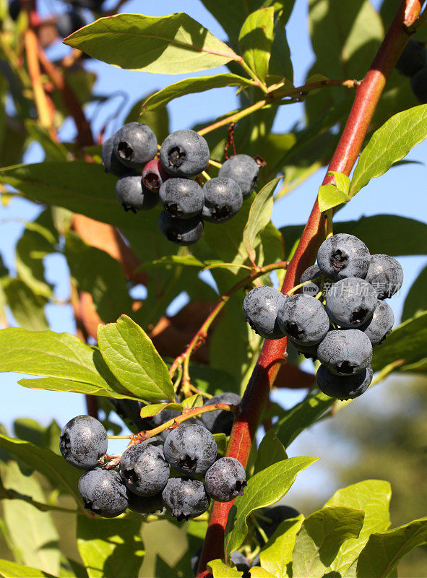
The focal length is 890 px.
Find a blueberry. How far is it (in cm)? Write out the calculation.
Pixel: (345, 351)
Edge pixels: (317, 352), (371, 350)
Apparent size = sqrt((371 - 317)^2 + (352 - 350)^2) = 54 px
Physical size: about 1.4 cm
Distance from the camera = focal length * physical size / apparent size = 890 * 1.4 / 54 = 23.1 cm
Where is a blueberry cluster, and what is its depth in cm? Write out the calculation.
Pixel: (154, 469)
Edge pixels: (65, 459), (244, 470)
Apparent size = sqrt((244 - 65)^2 + (470 - 459)^2) = 179 px
Physical size: about 4.9 cm
Distance from the camera = focal length * physical size / apparent size = 890 * 4.9 / 179 = 24.4 cm
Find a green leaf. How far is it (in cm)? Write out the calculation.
Pixel: (152, 44)
Edge pixels: (68, 37), (238, 57)
Apparent size = sqrt((238 - 68)^2 + (57 - 37)^2) = 171 px
Physical size: about 5.4 cm
Distance from the camera = focal length * physical size / apparent size = 890 * 5.4 / 171 = 28.1 cm
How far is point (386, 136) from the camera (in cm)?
24.9
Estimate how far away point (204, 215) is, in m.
0.279
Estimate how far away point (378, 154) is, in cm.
24.7
